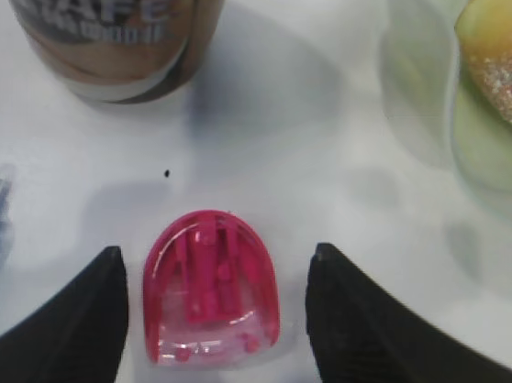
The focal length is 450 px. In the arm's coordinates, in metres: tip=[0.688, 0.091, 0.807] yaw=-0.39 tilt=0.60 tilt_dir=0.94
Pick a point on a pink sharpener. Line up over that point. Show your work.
Pink sharpener: pixel (210, 289)
Going straight down, the gripper lands at: (212, 256)
Offset right in the image ≈ -0.001 m
Offset up in the image ≈ -0.009 m
Image right, in the arm's axes = (cos(yaw), sin(yaw)) = (cos(-0.39), sin(-0.39)) = (0.925, -0.380)
Image up, in the arm's axes = (-sin(yaw), cos(yaw)) = (0.380, 0.925)
Move = offset right × image right + offset up × image up = -0.001 × (0.925, -0.380) + (-0.009) × (0.380, 0.925) = (-0.004, -0.008) m
Goal = tip + move = (0.688, 0.091) + (-0.004, -0.008) = (0.684, 0.083) m
Distance to move = √((-0.004)² + (-0.008)²) = 0.009 m
Lined up to begin with (within 0.02 m)? 0.009 < 0.02, so yes
